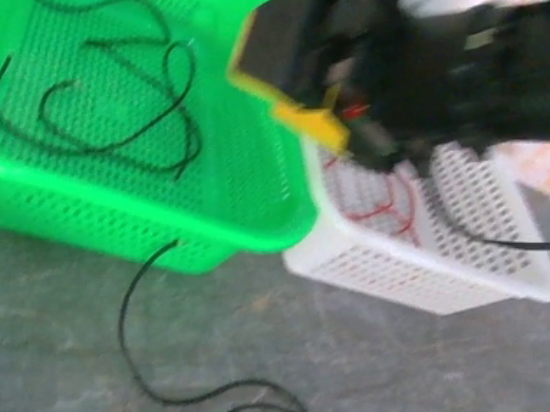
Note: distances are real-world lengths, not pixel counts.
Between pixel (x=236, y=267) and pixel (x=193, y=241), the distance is 10 cm.
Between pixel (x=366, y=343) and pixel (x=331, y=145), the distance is 23 cm.
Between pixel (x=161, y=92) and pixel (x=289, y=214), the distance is 22 cm.
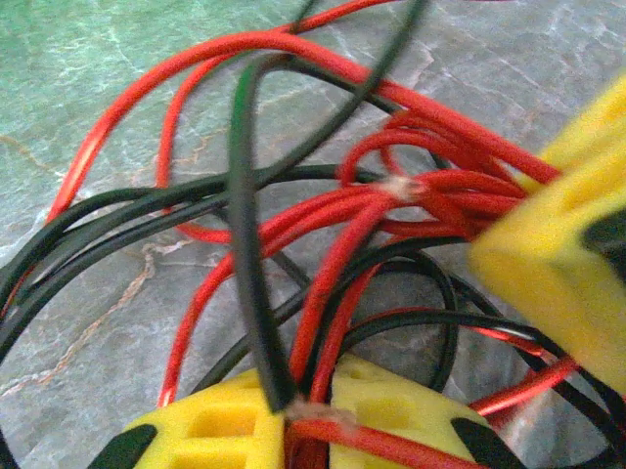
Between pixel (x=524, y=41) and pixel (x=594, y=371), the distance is 11 cm.
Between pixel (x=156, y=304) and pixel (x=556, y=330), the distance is 9 cm.
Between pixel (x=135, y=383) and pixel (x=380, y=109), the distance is 10 cm.
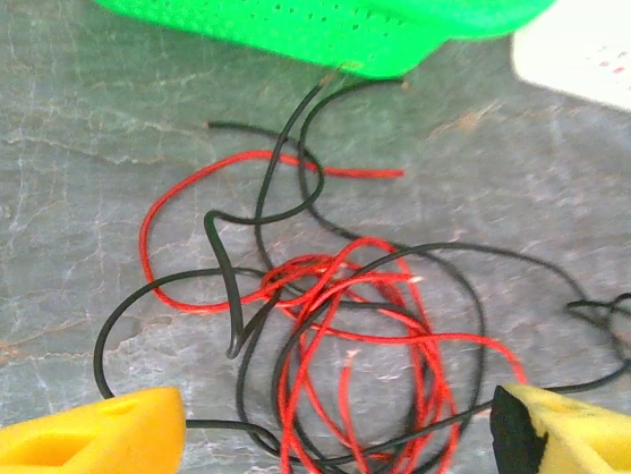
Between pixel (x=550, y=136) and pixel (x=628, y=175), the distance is 6 cm.
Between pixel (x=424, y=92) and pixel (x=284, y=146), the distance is 9 cm.
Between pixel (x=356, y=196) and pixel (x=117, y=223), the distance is 12 cm.
